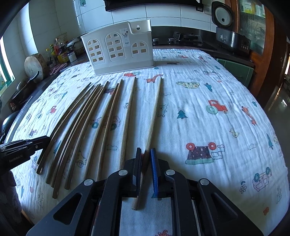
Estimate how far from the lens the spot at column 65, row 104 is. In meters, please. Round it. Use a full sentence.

The distance between the lens and the spot at column 65, row 104 is 0.23 meters.

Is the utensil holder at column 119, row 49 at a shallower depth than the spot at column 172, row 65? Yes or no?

Yes.

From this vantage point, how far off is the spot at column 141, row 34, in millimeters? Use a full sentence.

Seen from the camera, the spot at column 141, row 34 lies at a depth of 212 millimeters.

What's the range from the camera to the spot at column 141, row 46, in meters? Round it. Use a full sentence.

Relative to the camera, the spot at column 141, row 46 sits at a depth of 0.24 meters.

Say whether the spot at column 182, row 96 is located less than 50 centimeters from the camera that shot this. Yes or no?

Yes.

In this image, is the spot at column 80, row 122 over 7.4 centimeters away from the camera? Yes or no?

Yes.

